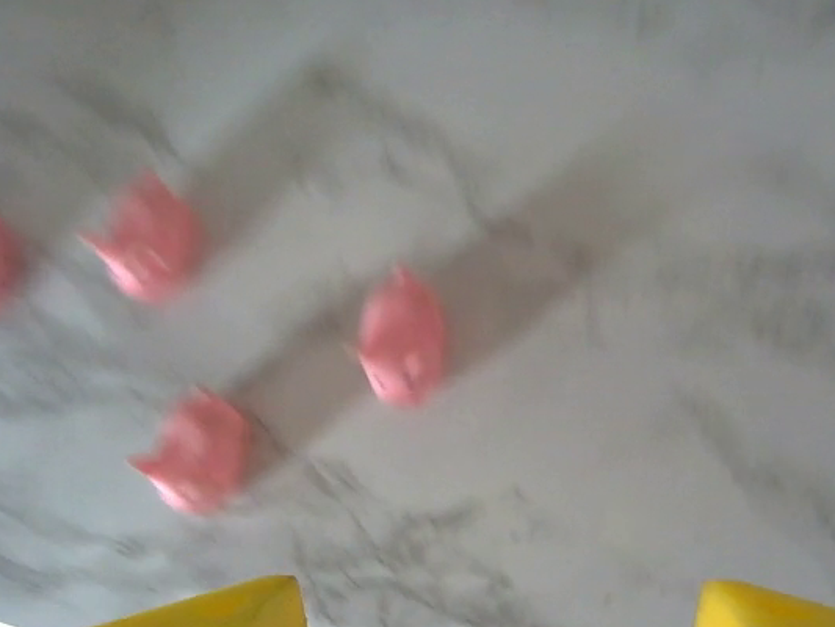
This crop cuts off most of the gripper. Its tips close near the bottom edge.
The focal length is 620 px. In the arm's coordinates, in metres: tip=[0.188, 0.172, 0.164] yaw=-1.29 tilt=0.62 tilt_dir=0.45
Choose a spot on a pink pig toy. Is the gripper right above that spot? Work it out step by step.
Pink pig toy: at (149, 250)
Going straight down, the gripper lands at: (549, 535)
Offset right in the picture ≈ -0.155 m
Offset up in the picture ≈ 0.110 m
Picture right, in the arm's axes = (cos(yaw), sin(yaw)) = (cos(-1.29), sin(-1.29)) = (0.277, -0.961)
Picture up, in the arm's axes = (-sin(yaw), cos(yaw)) = (0.961, 0.277)
Move = offset right · picture right + offset up · picture up = -0.155 · (0.277, -0.961) + 0.110 · (0.961, 0.277) = (0.063, 0.179) m
Target = tip + move = (0.188, 0.172) + (0.063, 0.179) = (0.251, 0.351) m
Length of the move = √(0.063² + 0.179²) = 0.190 m
Lined up (within 0.02 m)? 0.190 ≥ 0.02, so no
